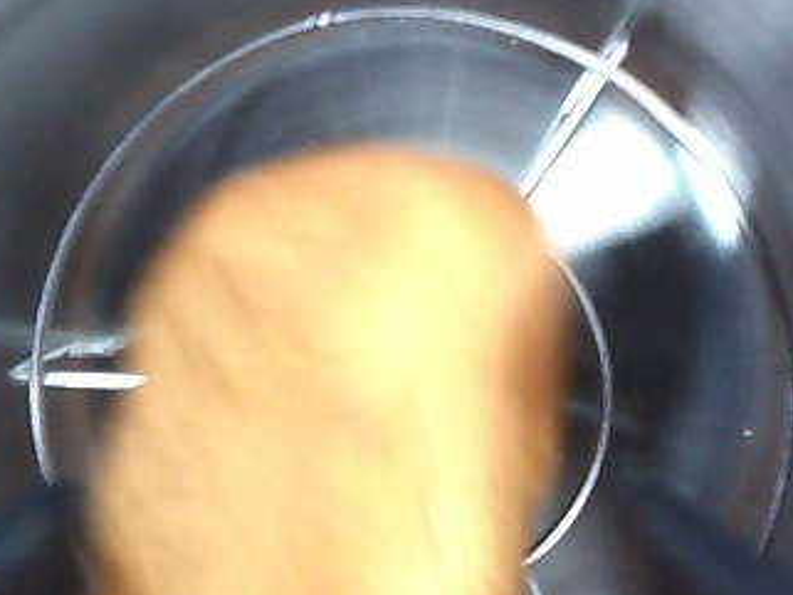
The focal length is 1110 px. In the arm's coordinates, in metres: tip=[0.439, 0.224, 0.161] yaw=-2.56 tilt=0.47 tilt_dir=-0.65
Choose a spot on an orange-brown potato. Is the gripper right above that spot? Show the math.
Orange-brown potato: pixel (322, 475)
Going straight down, the gripper lands at: (350, 512)
Offset right in the picture ≈ -0.001 m
Offset up in the picture ≈ 0.006 m
Picture right, in the arm's axes = (cos(yaw), sin(yaw)) = (cos(-2.56), sin(-2.56)) = (-0.836, -0.549)
Picture up, in the arm's axes = (-sin(yaw), cos(yaw)) = (0.549, -0.836)
Move = offset right * picture right + offset up * picture up = -0.001 * (-0.836, -0.549) + 0.006 * (0.549, -0.836) = (0.004, -0.004) m
Goal = tip + move = (0.439, 0.224) + (0.004, -0.004) = (0.443, 0.220) m
Distance to move = sqrt(0.004^2 + (-0.004)^2) = 0.006 m
Lined up (within 0.02 m)? 0.006 < 0.02, so yes
